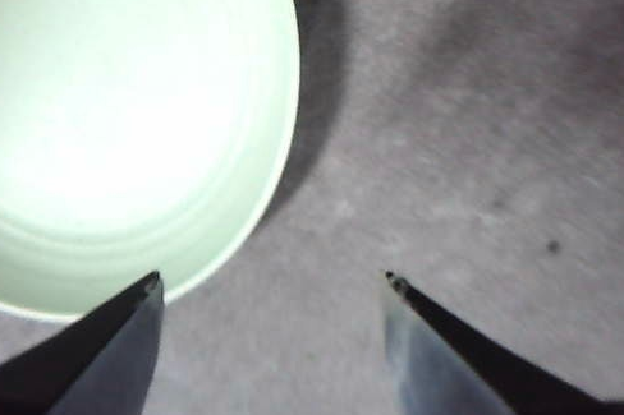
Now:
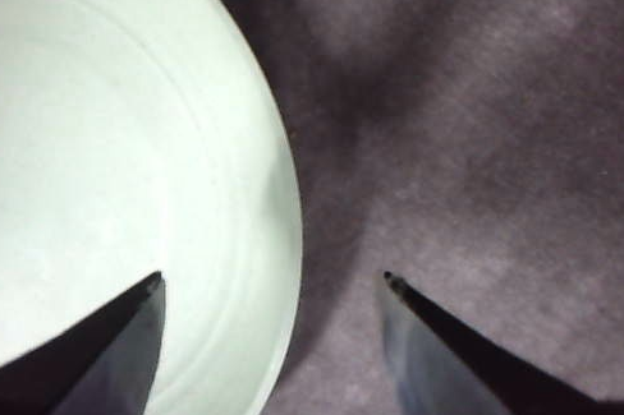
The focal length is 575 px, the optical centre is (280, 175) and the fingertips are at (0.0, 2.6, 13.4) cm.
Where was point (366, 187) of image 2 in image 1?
[354, 32]
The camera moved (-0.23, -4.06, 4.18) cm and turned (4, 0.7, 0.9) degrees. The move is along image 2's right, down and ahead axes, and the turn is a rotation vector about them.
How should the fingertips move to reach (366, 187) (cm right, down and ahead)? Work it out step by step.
In image 1: (354, 32)
Lens distortion: small
Without the rotation = (354, 32) rotated by (-4, -0.7, -0.9) degrees = (344, 73)
Parallax in y = 73 - 187 = -114 px
Pixels from centre = 73 - 175 = -102 px
Depth = (focal length · move down - pixels from centre · move ahead) / parallax = (575 · (-4.06) - (-102) · 4.18) / (-114) = (-2334.5 - (-426.36)) / (-114) = -1908.14 / (-114) = 16.7 cm
Right of the camera = (x - centre x) · depth / focal length = (366 - 280) · 16.7 / 575 = 2.5 cm
Down from the camera = (y - centre y) · depth / focal length = (187 - 175) · 16.7 / 575 = 0.3 cm
From the fingertips = (right, down, depth) - fingertips = (2.5, 0.3, 16.7) - (0.0, 2.6, 13.4) = (2.5, -2.3, 3.3) cm
Between the fingers? no
